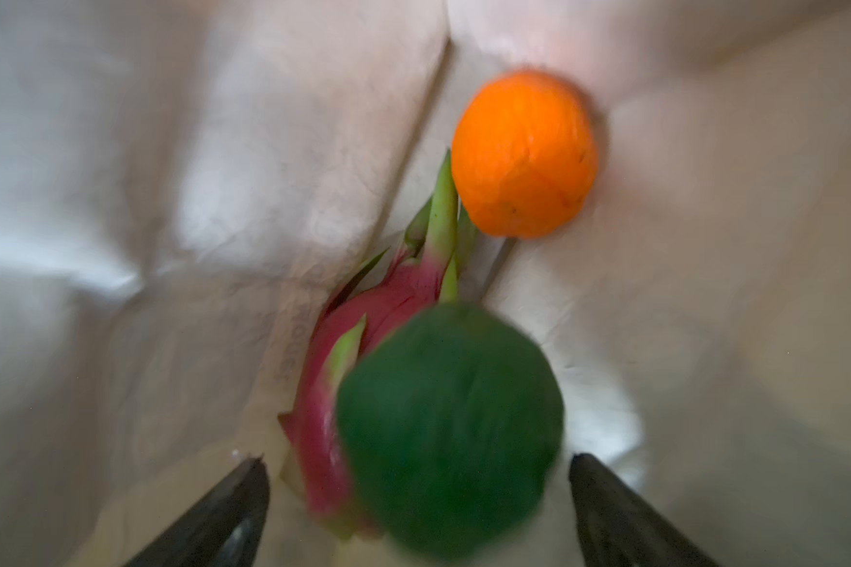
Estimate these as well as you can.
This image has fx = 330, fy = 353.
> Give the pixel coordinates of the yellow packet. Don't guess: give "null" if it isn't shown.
null
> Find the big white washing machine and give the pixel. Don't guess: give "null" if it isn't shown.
null
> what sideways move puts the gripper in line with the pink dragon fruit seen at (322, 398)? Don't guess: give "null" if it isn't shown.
left by 3.9 centimeters
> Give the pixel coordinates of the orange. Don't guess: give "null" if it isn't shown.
(523, 150)
